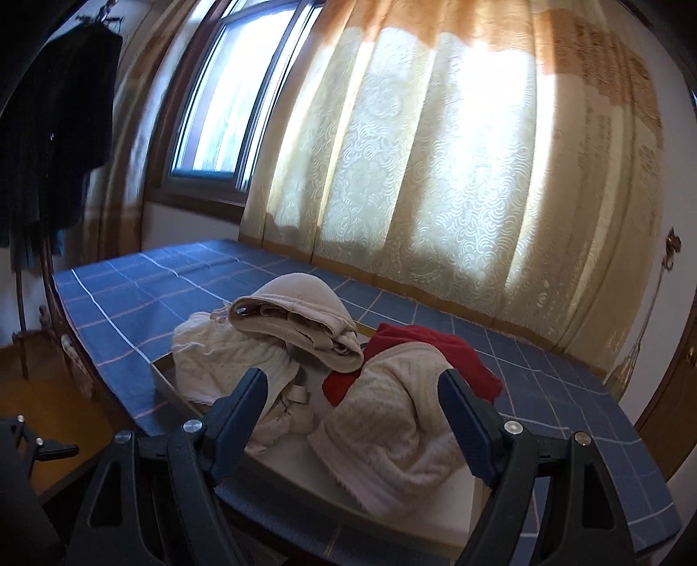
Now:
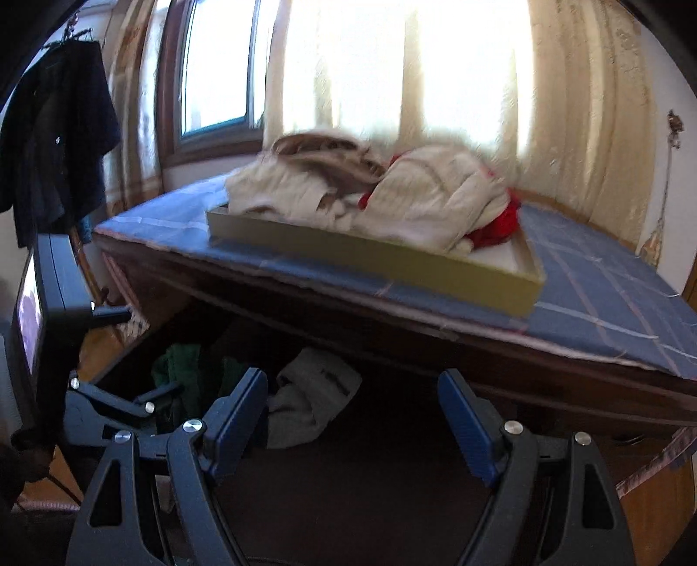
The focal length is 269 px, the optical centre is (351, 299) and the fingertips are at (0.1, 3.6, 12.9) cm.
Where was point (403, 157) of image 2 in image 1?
[383, 361]
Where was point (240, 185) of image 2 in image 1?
[187, 356]
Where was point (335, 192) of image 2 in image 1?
[295, 374]
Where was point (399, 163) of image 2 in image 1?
[377, 372]
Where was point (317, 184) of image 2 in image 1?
[277, 365]
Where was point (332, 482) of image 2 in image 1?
out of view
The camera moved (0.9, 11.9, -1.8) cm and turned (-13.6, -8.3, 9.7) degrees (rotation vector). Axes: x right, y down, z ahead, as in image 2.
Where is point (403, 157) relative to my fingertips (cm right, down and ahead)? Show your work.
In image 1: (383, 361)
Lens distortion: too large to triangulate
Estimated depth: about 20.9 cm
Right of the camera: about 4.5 cm
Down from the camera: about -12.4 cm
From the fingertips = (right, down, depth) - fingertips = (4.5, -12.4, 20.9) - (0.1, 3.6, 12.9) = (4.4, -16.0, 8.0) cm
Between the fingers? no
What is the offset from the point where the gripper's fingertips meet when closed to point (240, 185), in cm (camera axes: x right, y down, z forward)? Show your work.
In image 1: (187, 356)
Lens distortion: too large to triangulate
Estimated depth: about 20.5 cm
Right of the camera: about -9.7 cm
Down from the camera: about -10.0 cm
From the fingertips = (right, down, depth) - fingertips = (-9.7, -10.0, 20.5) - (0.1, 3.6, 12.9) = (-9.8, -13.6, 7.6) cm
Between the fingers? no
